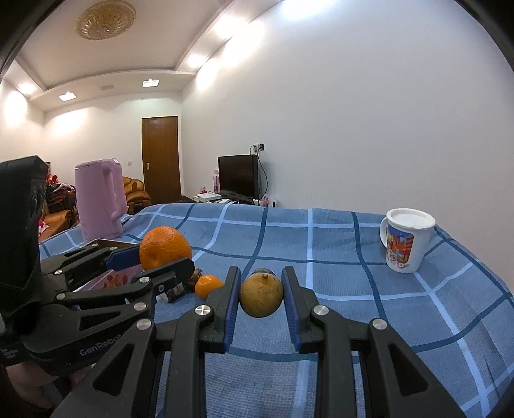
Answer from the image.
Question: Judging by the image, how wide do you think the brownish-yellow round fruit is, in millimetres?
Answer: 27 millimeters.

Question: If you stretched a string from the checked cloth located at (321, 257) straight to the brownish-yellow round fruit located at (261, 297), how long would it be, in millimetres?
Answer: 288 millimeters.

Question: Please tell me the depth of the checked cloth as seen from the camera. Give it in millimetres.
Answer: 363 millimeters.

